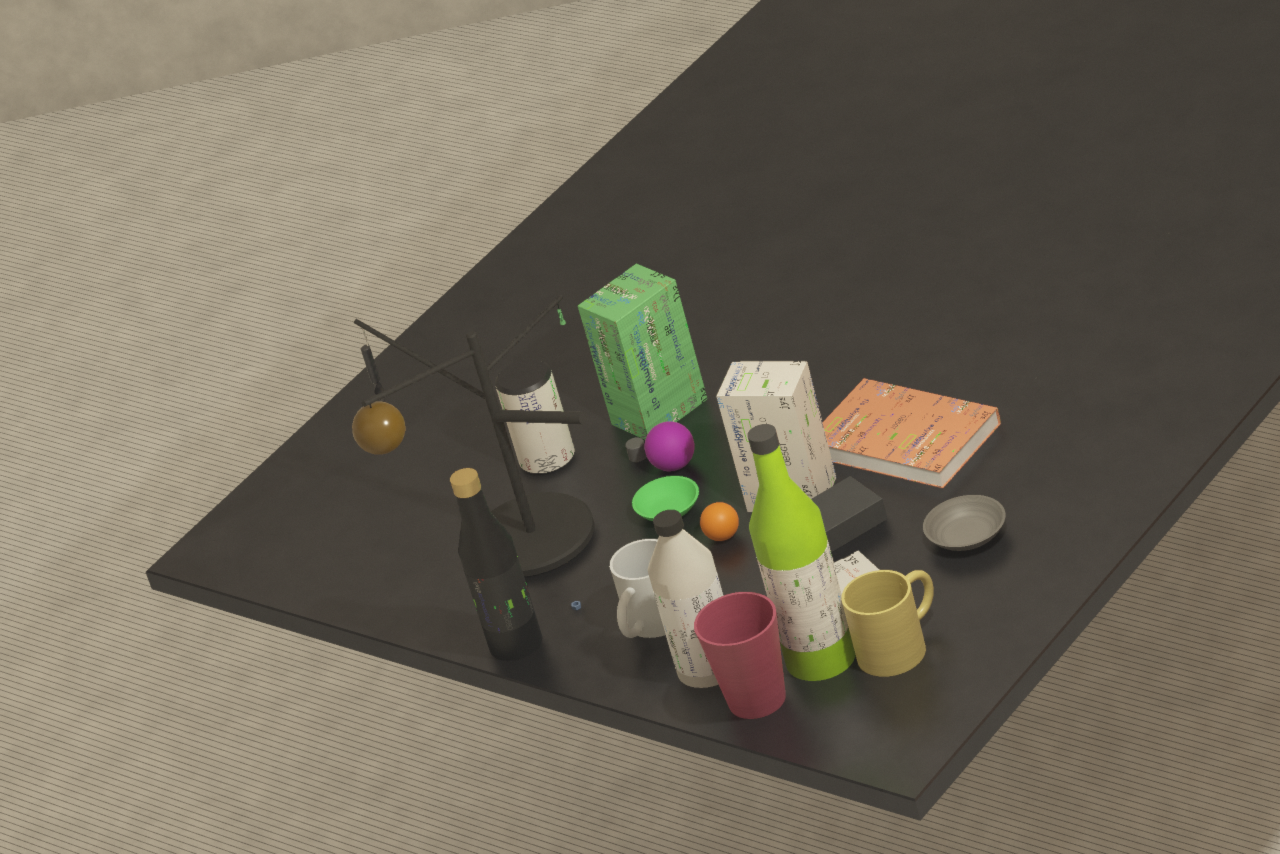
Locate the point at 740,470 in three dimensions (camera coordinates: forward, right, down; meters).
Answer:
(4.844, 0.111, 0.048)

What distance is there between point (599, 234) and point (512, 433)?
486 millimetres

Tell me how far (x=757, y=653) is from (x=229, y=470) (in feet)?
6.860

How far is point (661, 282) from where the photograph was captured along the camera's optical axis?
4977 millimetres

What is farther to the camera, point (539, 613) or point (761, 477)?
point (539, 613)

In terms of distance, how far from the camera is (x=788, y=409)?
4.768 m

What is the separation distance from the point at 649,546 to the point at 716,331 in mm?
507

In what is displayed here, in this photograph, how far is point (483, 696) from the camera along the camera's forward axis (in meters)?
5.901

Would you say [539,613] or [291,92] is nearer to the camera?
[539,613]

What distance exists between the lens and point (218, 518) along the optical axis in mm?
5106

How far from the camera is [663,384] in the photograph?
5.016 meters

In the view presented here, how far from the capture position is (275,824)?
5.781 meters

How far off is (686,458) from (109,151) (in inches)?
102.52

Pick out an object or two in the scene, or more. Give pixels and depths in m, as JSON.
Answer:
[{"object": "cylinder", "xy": [636, 449], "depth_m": 4.993}, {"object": "box", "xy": [782, 408], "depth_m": 4.770}]

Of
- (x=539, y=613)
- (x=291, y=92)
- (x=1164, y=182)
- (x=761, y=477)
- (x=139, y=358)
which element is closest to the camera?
(x=761, y=477)

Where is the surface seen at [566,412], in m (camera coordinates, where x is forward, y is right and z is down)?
(4.752, -0.080, -0.016)

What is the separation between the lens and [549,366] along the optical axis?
498.9 centimetres

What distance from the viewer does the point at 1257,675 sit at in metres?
5.571
